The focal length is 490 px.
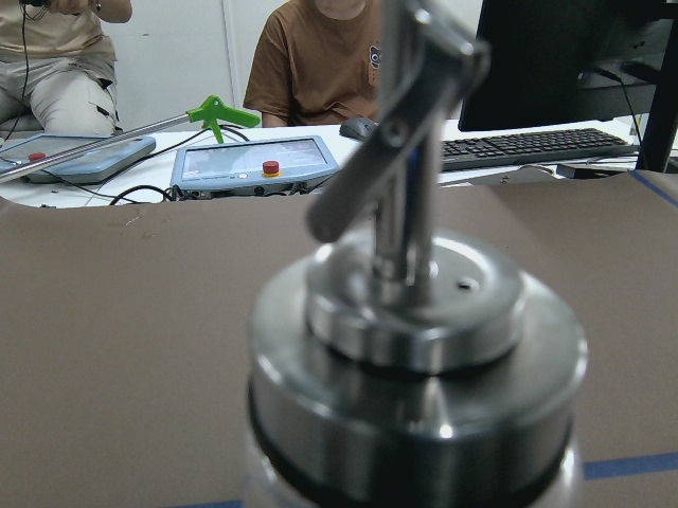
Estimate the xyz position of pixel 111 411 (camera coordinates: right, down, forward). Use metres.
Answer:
(-0.142, 0.099, 0.304)

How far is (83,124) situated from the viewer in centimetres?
124.3

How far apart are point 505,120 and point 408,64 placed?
0.636 meters

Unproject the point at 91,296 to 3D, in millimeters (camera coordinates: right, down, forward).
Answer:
(-210, 38, 413)

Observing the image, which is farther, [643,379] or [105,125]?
[105,125]

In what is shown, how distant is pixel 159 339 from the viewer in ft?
1.193

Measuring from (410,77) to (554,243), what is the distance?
0.407 meters

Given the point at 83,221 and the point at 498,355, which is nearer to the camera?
the point at 498,355

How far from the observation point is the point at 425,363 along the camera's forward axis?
0.141 meters

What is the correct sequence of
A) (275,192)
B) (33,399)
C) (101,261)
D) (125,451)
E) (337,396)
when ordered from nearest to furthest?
(337,396) → (125,451) → (33,399) → (101,261) → (275,192)

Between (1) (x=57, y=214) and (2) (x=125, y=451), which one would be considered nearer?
(2) (x=125, y=451)

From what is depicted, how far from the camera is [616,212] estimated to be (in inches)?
21.52

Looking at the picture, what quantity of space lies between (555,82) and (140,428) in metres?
0.686

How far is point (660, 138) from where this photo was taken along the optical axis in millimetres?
702

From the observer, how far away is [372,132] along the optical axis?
0.437 ft

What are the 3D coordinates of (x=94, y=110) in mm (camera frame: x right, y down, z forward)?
(-652, -377, 1299)

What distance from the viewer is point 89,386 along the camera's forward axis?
32.2cm

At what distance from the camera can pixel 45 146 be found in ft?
3.379

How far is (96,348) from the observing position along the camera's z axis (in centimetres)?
35.5

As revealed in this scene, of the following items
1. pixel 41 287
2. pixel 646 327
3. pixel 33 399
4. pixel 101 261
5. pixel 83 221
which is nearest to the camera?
pixel 33 399

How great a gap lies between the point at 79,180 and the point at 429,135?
92.2cm

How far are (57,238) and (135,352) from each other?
9.02 inches

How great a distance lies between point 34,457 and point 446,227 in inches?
15.82
